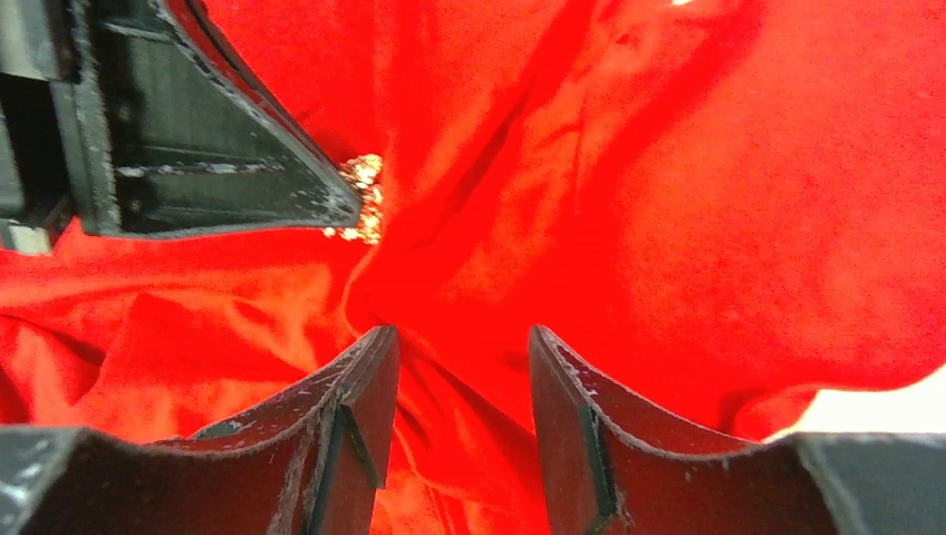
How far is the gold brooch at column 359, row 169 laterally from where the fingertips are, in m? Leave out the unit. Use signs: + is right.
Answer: -0.041
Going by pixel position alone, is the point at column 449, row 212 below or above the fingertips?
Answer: above
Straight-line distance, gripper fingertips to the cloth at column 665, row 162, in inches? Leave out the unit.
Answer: 4.5
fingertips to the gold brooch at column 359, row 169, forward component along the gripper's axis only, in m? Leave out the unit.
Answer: 0.073
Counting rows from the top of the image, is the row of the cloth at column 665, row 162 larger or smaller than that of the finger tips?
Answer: smaller
